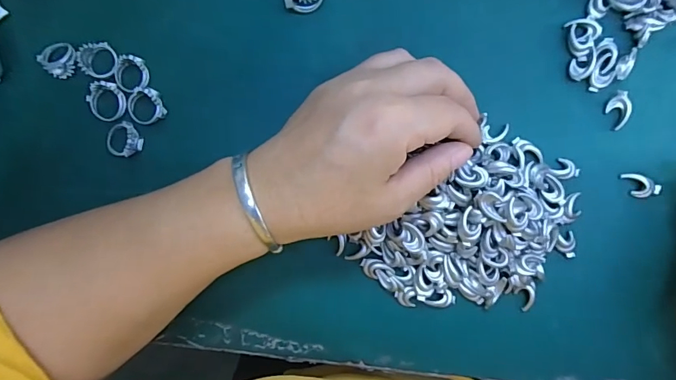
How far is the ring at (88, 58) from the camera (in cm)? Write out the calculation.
Edge pixels: (76, 60), (117, 60)
Real span ≈ 2.6 cm
Span in pixels = 117 - 76 = 41 px
Focal length ≈ 430 px
Depth = focal length × real span / span in pixels = 430 × 2.6 / 41 = 27.3 cm
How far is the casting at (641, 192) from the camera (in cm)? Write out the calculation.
Edge pixels: (619, 176), (661, 191)
Real span ≈ 2.6 cm
Span in pixels = √((661 - 619)² + (191 - 176)²) = 45 px
Depth = focal length × real span / span in pixels = 430 × 2.6 / 45 = 24.8 cm
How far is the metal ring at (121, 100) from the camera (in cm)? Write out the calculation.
Edge pixels: (104, 80), (104, 121)
Real span ≈ 2.5 cm
Span in pixels = 121 - 80 = 41 px
Depth = focal length × real span / span in pixels = 430 × 2.5 / 41 = 26.2 cm
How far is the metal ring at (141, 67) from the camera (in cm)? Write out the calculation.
Edge pixels: (131, 54), (131, 93)
Real span ≈ 2.4 cm
Span in pixels = 93 - 54 = 39 px
Depth = focal length × real span / span in pixels = 430 × 2.4 / 39 = 26.5 cm
